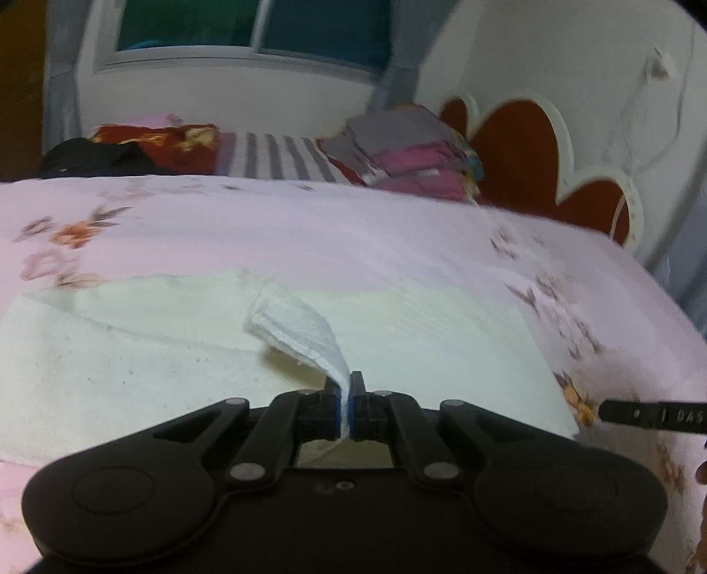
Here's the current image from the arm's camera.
How far does the spot at pixel (164, 500) lie from the point of view of this shot, in centimetres? 4.5 cm, roughly.
Report the depth value at the spot at pixel (275, 26). Give it in centimetres. Somewhere near 119.2 cm.
Calculate the distance from the spot at pixel (164, 500) to the spot at pixel (465, 52). Give it in centimetres. Around 214.6 cm, point to point.
Guess how far the spot at pixel (475, 49) is from the lens. Give it in centimetres. I'd say 135.6 cm.
Depth reading at the spot at pixel (196, 351), in centimetres? 19.4 cm, roughly.
